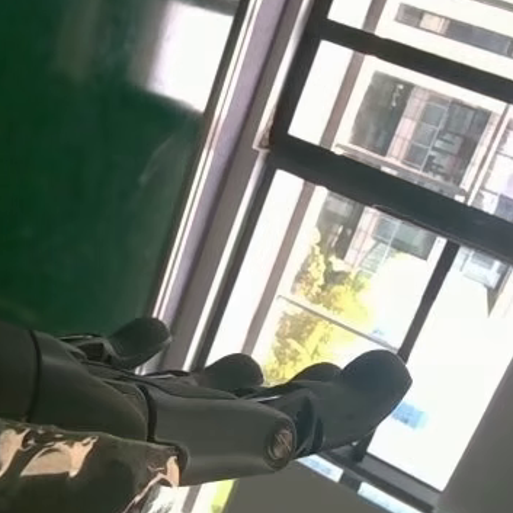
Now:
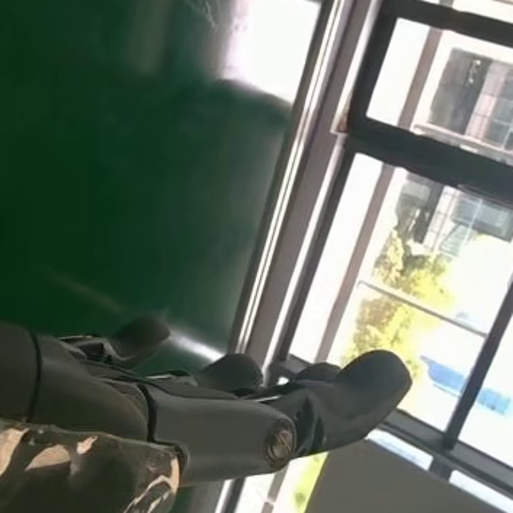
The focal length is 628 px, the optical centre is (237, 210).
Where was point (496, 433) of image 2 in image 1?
[407, 446]
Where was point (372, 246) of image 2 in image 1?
[292, 261]
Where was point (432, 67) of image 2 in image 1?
[354, 89]
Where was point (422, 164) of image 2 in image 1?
[341, 184]
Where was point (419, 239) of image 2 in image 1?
[340, 255]
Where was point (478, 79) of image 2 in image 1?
[401, 102]
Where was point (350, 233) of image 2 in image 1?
[273, 247]
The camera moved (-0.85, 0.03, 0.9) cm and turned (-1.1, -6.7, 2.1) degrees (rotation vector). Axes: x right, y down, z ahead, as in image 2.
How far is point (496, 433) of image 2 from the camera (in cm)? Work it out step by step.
Same point in image 1: (407, 446)
Lens distortion: small
With the camera's turn undone = (407, 446) rotated by (1.1, 6.7, -2.1) degrees = (496, 434)
Shift in y = 434 - 433 = 1 px, too small to triangulate
Depth ≈ 300.4 cm
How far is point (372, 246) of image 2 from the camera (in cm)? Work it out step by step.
Same point in image 1: (292, 261)
Lens distortion: small
With the camera's turn undone = (292, 261) rotated by (1.1, 6.7, -2.1) degrees = (369, 246)
Shift in x = 369 - 372 = -3 px, too small to triangulate
Depth ≈ 322.2 cm
